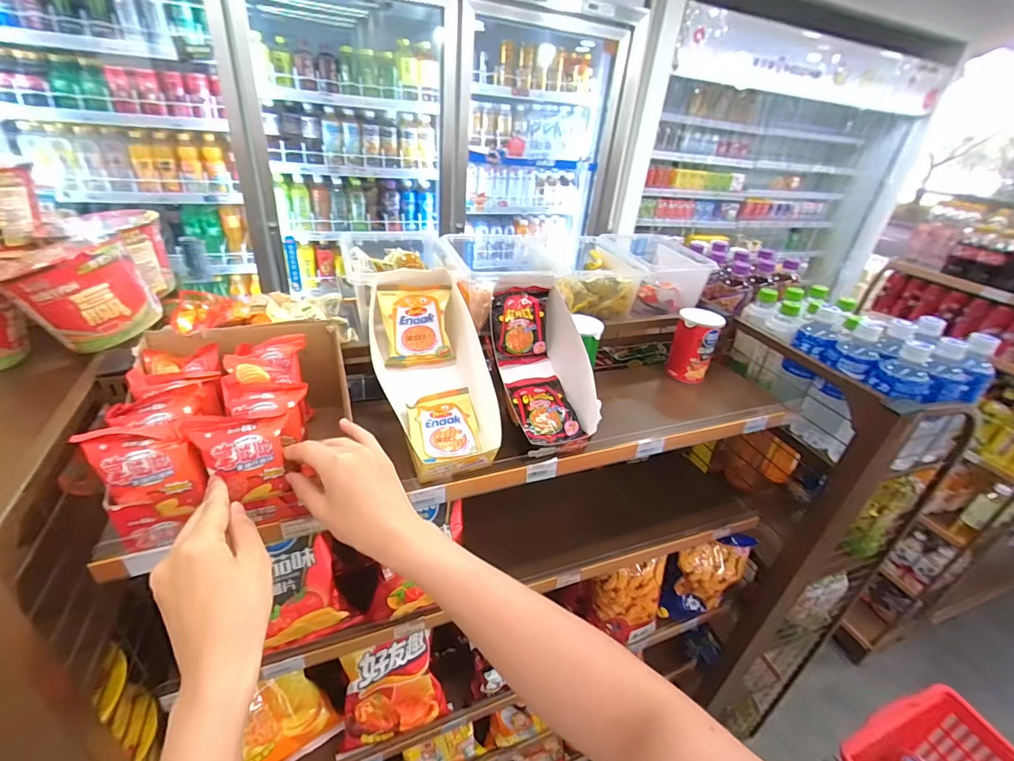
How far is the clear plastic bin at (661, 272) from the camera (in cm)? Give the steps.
Edges: (599, 239), (701, 294)
Real span: about 22.3 cm
Span in the image = sqrt((701 - 599)^2 + (294 - 239)^2) = 116 px
Focal length: about 450 px
Distance from the camera = focal length * real span / span in the image = 450 * 22.3 / 116 = 86.5 cm
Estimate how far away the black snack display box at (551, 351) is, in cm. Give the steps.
Edges: (519, 276), (565, 444)
Real span: about 22.7 cm
Span in the image = sqrt((565 - 519)^2 + (444 - 276)^2) = 174 px
Distance from the camera = focal length * real span / span in the image = 450 * 22.7 / 174 = 58.7 cm
